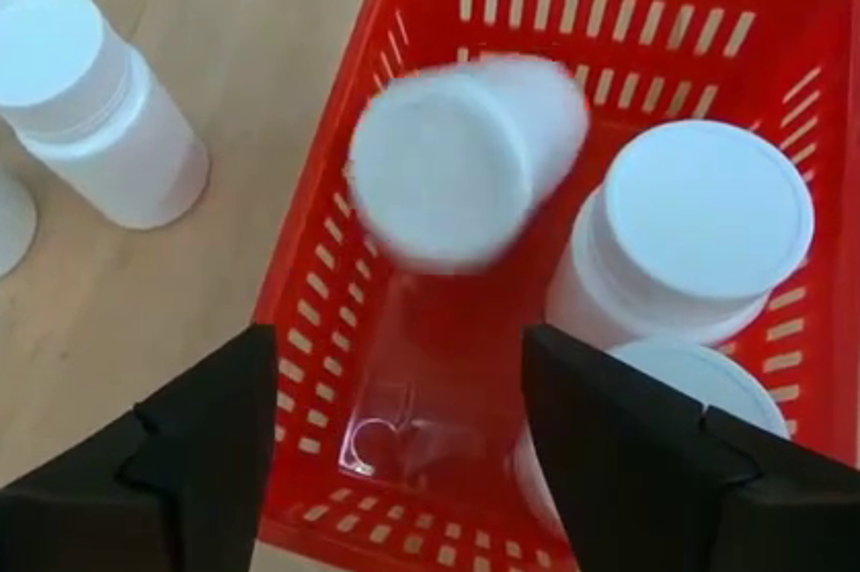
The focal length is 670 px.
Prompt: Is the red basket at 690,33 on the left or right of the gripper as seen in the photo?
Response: Going by the photo, right.

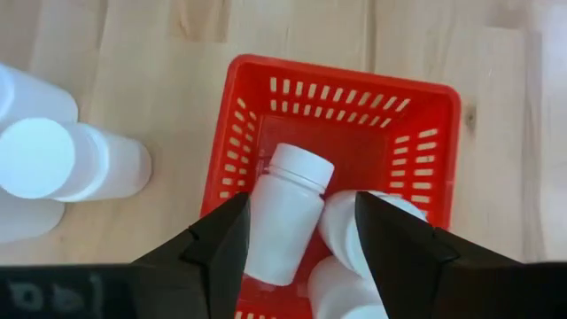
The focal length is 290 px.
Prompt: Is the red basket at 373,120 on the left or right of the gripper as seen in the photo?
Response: Going by the photo, right.

